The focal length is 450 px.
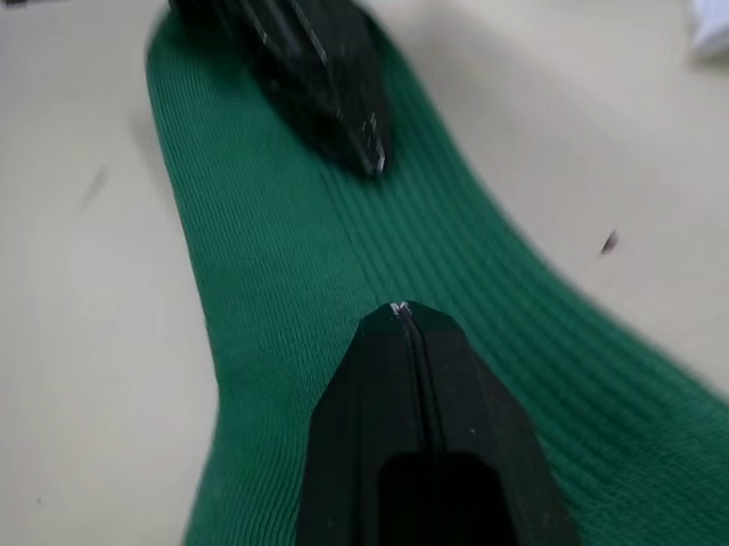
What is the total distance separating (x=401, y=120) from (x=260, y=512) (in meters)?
0.107

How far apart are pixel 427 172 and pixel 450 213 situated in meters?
0.014

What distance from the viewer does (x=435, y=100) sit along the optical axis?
0.460 feet

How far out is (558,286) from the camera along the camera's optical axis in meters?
0.098

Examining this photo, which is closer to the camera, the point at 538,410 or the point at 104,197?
the point at 538,410

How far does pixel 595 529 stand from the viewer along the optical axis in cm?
7.2

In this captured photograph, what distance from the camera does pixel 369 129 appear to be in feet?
0.378

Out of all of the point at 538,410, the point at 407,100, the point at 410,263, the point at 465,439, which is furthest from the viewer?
the point at 407,100

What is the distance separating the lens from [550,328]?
0.092m

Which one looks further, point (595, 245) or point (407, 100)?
point (407, 100)

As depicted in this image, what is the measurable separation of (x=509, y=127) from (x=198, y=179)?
9.1 cm

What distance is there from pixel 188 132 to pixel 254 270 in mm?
53

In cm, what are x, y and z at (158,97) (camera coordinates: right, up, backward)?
(-6.5, 5.4, -13.9)

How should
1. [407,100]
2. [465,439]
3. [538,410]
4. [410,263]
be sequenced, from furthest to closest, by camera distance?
[407,100] → [410,263] → [538,410] → [465,439]

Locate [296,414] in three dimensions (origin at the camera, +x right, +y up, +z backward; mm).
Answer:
(-14, -29, -89)

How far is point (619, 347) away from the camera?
0.286 feet

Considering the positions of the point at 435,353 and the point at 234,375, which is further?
the point at 234,375

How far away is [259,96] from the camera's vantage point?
13.2cm

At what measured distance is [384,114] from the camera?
0.117 m

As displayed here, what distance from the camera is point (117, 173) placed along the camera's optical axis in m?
0.135

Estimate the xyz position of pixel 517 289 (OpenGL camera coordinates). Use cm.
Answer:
(3.4, -0.4, -9.9)
